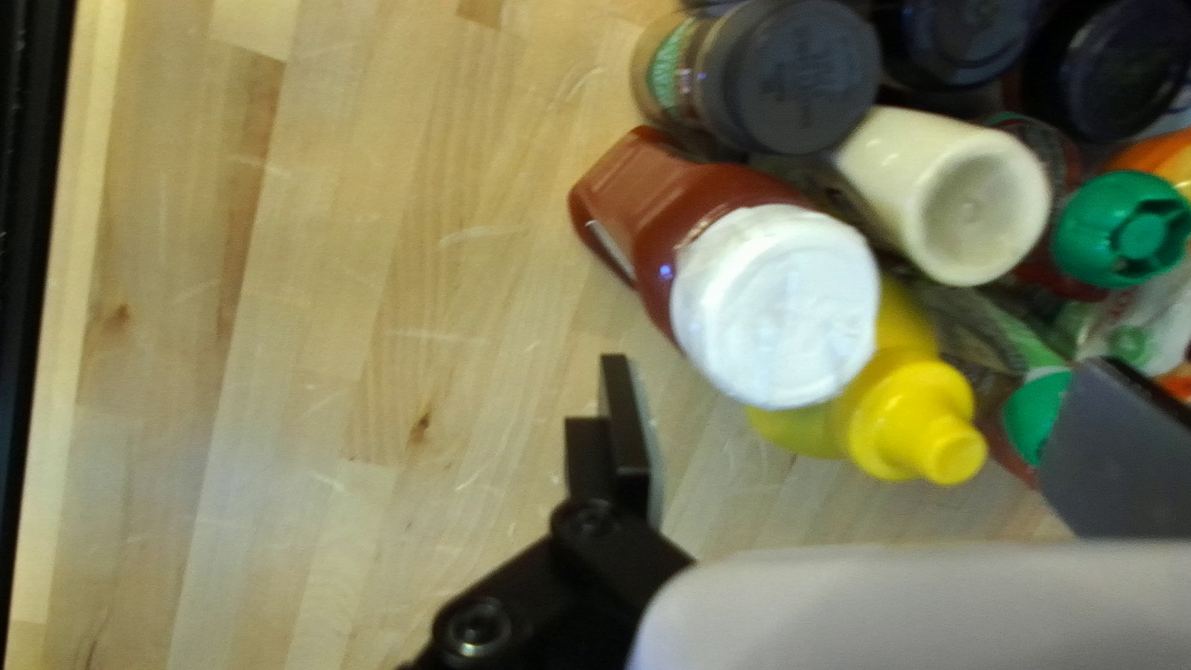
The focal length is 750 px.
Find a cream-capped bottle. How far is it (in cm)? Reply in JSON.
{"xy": [967, 200], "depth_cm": 20.3}
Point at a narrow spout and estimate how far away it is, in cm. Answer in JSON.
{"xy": [931, 414], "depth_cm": 21.4}
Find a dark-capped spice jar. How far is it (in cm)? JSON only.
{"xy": [796, 80], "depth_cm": 20.4}
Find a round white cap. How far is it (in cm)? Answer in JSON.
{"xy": [777, 305], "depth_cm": 18.9}
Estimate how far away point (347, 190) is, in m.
0.306
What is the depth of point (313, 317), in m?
0.324
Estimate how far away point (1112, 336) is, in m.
0.246
